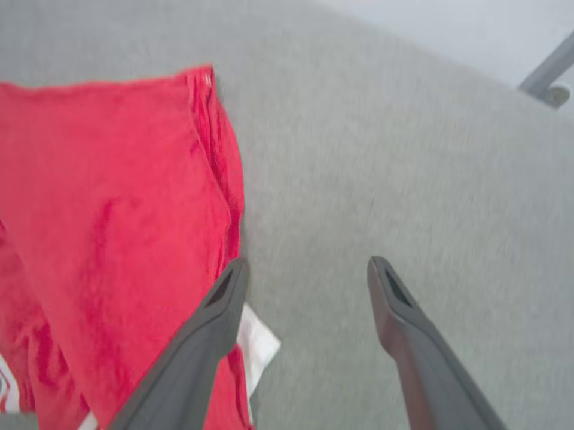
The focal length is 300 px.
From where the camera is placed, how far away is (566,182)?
0.878 ft

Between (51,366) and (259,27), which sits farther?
(259,27)

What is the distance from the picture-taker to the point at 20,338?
20.2cm

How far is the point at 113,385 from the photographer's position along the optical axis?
0.195 meters

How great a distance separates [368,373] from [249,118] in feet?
0.729

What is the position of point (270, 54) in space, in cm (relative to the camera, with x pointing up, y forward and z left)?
(14.8, 27.1, 1.5)

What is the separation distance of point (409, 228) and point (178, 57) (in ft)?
0.818

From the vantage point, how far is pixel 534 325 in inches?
8.94

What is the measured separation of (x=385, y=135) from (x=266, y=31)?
0.150 m

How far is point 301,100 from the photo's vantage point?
0.258 metres

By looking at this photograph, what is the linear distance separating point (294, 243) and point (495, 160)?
0.667 feet

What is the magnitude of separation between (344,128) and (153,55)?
0.595ft

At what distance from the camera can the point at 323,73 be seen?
0.268 m

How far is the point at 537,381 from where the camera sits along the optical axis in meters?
0.217

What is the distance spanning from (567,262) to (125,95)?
0.411m

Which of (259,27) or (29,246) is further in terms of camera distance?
(259,27)

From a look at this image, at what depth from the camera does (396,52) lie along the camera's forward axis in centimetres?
28.3

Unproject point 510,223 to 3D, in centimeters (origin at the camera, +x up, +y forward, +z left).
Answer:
(-0.7, 24.6, -19.5)

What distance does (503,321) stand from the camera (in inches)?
8.84

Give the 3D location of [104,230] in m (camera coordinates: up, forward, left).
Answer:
(-0.011, 0.210, 0.127)

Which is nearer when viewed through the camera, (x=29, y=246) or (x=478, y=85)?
(x=29, y=246)
